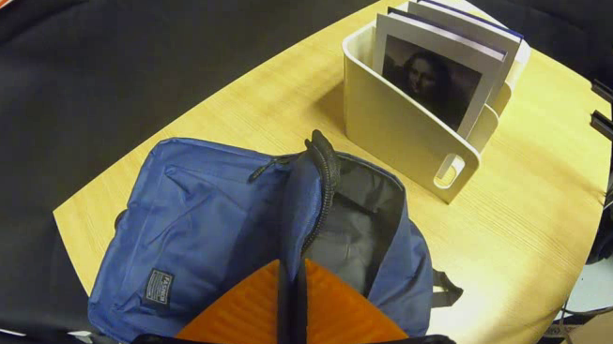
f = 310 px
3D dist the light wooden table @ 527,214 to the unzipped blue fabric schoolbag @ 207,232	458 millimetres
range to the point at 126,56	309 millimetres
camera-to-light wooden table @ 527,214 distance	376 millimetres
the point at 473,29 ↔ the point at 22,171 distance	636 millimetres
